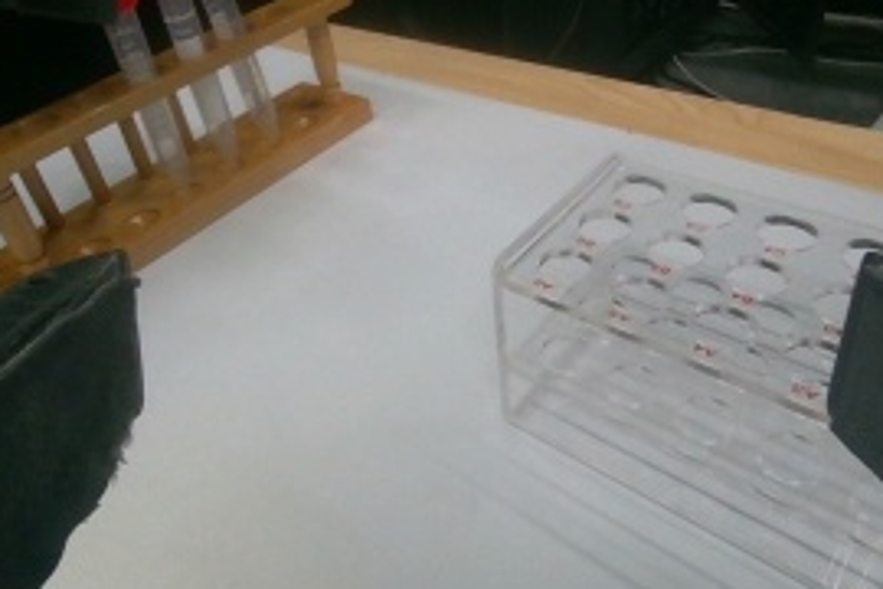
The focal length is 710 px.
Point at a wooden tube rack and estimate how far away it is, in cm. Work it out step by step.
Position in the image: (145, 214)
Opposite edges: (140, 87), (204, 227)
Size in the image = sqrt((204 - 140)**2 + (227 - 87)**2) = 154 px
Real size ~ 8.2 cm
Depth = focal length * real size / size in the image = 710 * 8.2 / 154 = 37.8 cm
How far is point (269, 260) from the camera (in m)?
0.36
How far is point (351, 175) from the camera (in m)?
0.42
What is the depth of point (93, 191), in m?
0.40
